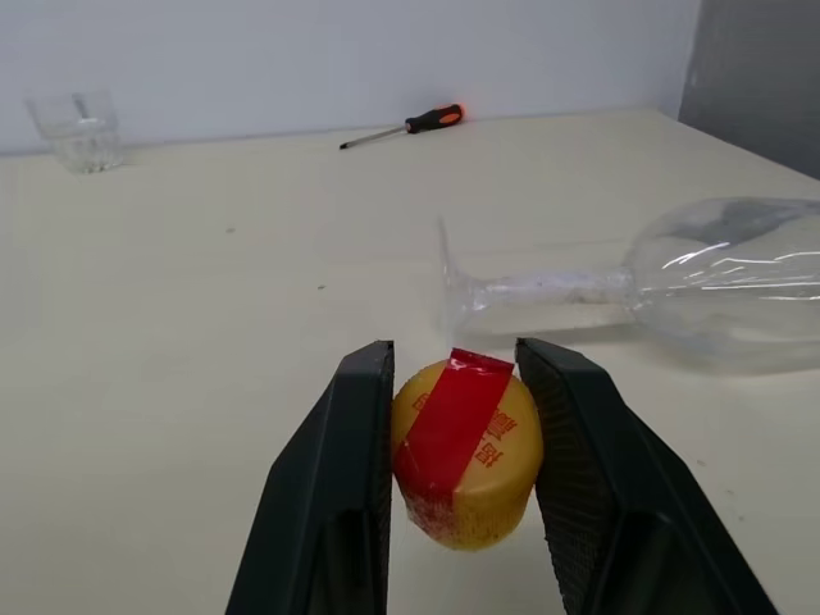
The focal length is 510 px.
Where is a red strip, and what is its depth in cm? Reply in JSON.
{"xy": [440, 445], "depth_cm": 7.6}
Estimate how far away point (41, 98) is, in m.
0.567
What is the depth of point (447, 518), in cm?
7.6
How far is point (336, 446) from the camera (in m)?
0.065
